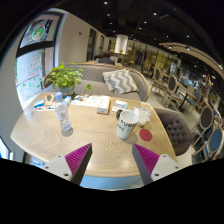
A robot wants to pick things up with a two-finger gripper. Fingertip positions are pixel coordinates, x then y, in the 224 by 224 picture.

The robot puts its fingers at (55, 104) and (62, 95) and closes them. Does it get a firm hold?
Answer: Yes

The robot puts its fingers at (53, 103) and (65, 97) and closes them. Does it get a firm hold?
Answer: Yes

